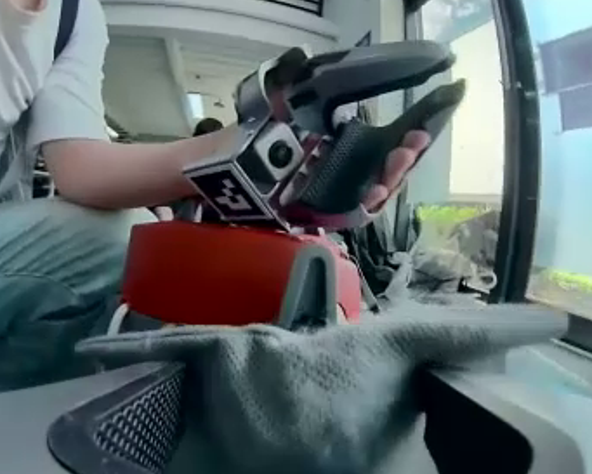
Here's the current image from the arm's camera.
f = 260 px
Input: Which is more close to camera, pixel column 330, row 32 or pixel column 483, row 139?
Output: pixel column 483, row 139
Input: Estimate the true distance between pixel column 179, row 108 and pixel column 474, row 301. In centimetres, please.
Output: 481 centimeters
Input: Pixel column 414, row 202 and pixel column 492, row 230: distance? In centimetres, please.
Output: 66 centimeters
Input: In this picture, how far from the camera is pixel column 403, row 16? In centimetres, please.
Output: 174 centimeters
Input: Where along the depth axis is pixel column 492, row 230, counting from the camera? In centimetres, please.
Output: 126 centimeters
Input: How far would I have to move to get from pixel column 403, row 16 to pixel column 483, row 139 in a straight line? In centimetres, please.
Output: 139 centimeters
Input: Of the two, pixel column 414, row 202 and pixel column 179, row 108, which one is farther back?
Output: pixel column 179, row 108
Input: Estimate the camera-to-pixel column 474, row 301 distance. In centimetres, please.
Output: 114 centimeters
